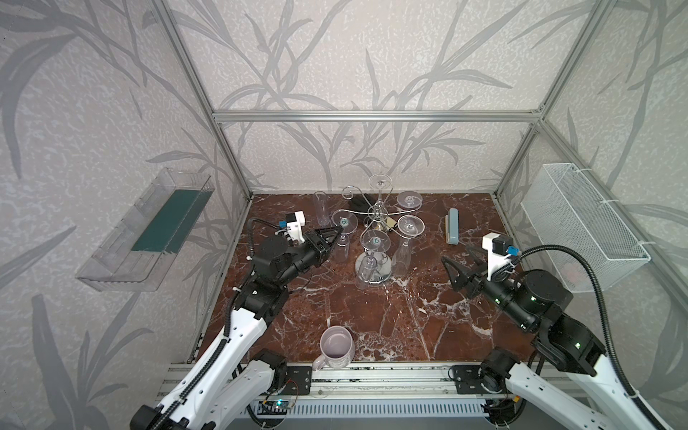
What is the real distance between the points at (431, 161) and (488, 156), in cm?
24.7
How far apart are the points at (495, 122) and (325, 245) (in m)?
0.839
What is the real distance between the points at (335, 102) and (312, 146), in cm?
21.4
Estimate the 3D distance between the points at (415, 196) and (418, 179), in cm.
50.2
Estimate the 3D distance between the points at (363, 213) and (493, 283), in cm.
35.6
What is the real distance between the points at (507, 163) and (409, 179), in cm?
43.2
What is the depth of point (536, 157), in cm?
103.4
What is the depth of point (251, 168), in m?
1.170
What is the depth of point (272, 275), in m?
0.522
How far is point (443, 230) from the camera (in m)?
1.102
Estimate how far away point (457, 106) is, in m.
0.972
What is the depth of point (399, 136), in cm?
106.6
